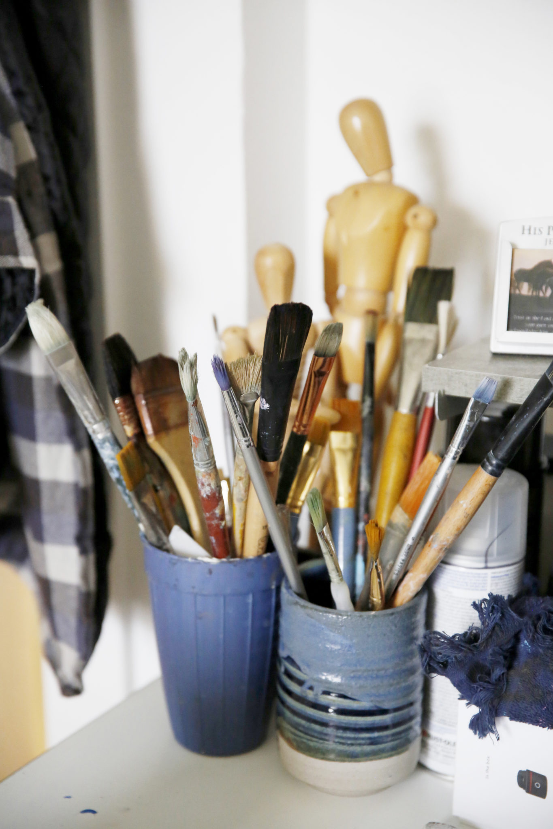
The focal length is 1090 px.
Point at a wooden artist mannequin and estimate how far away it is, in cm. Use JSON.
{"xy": [370, 245], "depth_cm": 71.3}
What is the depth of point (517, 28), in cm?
70.8
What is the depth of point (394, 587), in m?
0.623
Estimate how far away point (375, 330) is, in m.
0.708
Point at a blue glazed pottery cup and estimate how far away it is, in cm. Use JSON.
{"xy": [348, 689], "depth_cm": 60.5}
